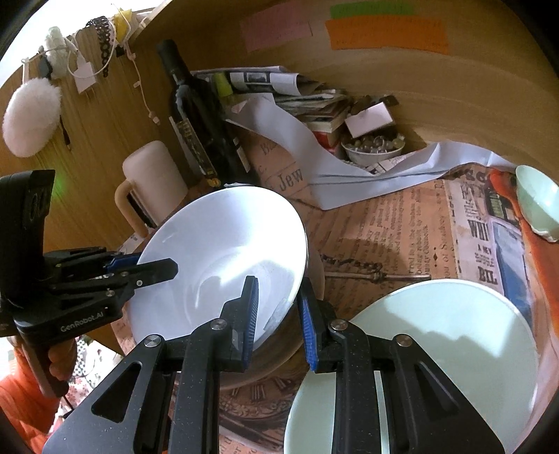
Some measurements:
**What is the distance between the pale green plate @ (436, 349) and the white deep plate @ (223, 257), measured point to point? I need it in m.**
0.19 m

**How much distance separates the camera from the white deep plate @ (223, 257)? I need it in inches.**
7 in

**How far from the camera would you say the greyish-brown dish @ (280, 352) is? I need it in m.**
0.10 m

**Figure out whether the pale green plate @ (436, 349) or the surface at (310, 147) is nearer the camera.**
The pale green plate @ (436, 349)

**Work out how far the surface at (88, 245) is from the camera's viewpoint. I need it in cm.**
26 cm

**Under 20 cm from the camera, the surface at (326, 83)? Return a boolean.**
False

